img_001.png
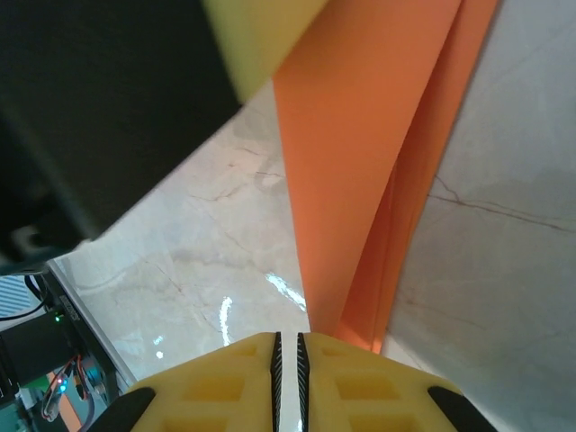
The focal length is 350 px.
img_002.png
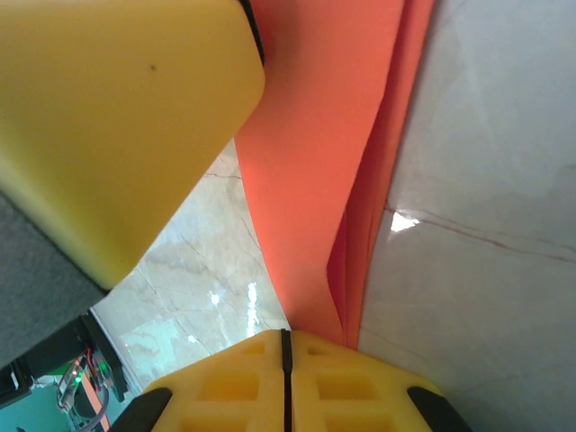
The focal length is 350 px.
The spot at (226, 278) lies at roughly 113mm from the camera.
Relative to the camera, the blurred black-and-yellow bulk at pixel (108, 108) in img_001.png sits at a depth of 50mm.
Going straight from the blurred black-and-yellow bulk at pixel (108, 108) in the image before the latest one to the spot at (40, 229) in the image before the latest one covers 28mm.
